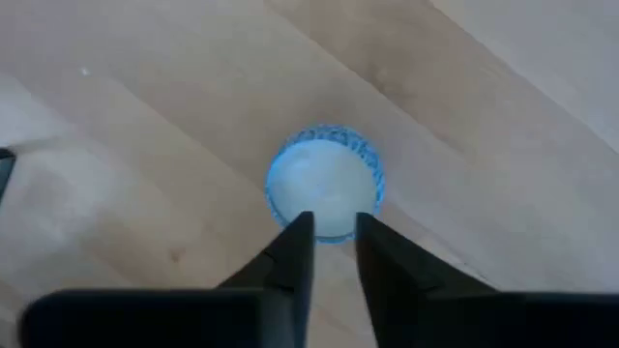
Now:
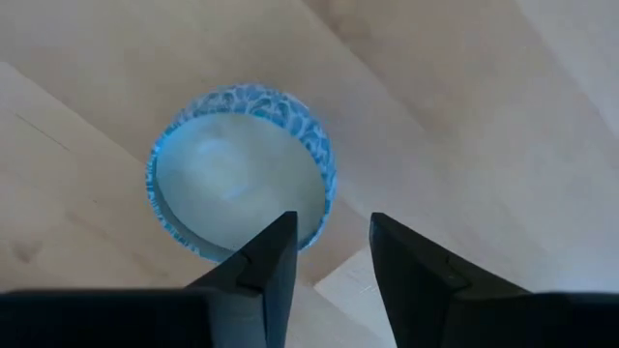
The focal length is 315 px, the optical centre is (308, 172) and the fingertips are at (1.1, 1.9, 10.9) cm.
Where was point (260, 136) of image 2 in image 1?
[332, 154]
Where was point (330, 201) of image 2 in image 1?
[380, 193]
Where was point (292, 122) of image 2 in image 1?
[351, 143]
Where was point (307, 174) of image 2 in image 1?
[362, 177]
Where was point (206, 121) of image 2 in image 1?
[300, 146]
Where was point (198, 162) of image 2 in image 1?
[295, 176]
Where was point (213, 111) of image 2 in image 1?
[303, 140]
